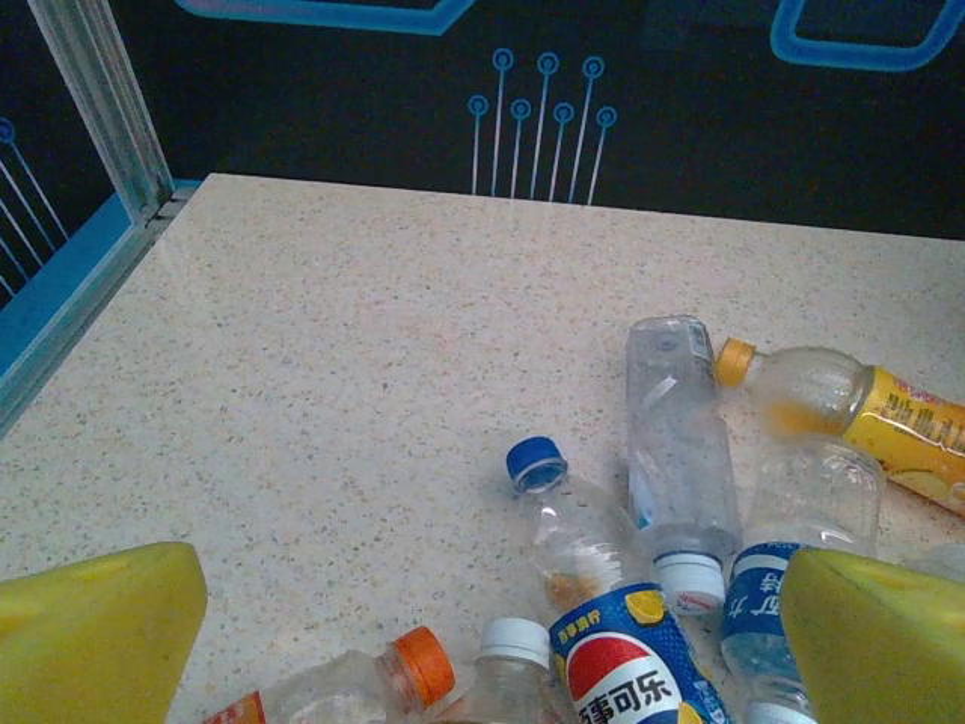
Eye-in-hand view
**Question:** Quick one: tapping the blue-capped Pepsi bottle at (626, 635) to move it nearer the orange-capped bottle at (355, 687). right or left side, as seen in the image?
**Answer:** right

**Question:** Which way should the wrist shift in the image, left or right, to go from hovering above the blue-capped Pepsi bottle at (626, 635) to hovering above the orange-capped bottle at (355, 687)?
**Answer:** left

